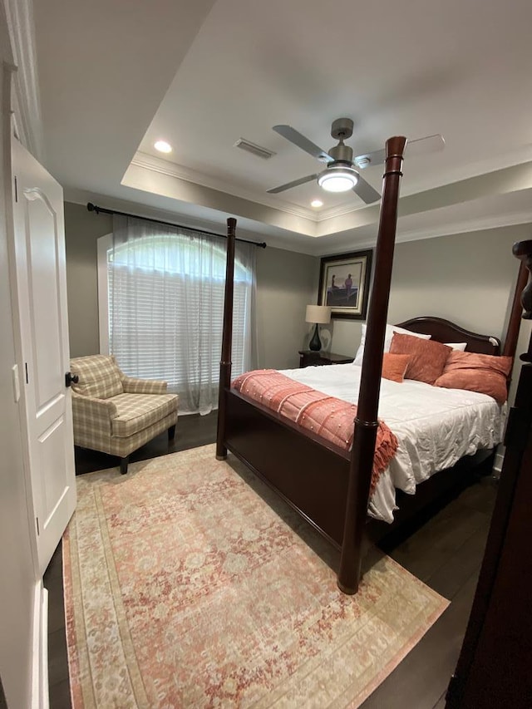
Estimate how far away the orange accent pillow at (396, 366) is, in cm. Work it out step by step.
Endpoints: (396, 353), (396, 382)
Actual size ~ 28.8 cm
Size in the image = 382 - 353 = 29 px
Focal length ~ 300 px
Depth = focal length * actual size / size in the image = 300 * 28.8 / 29 = 297.9 cm
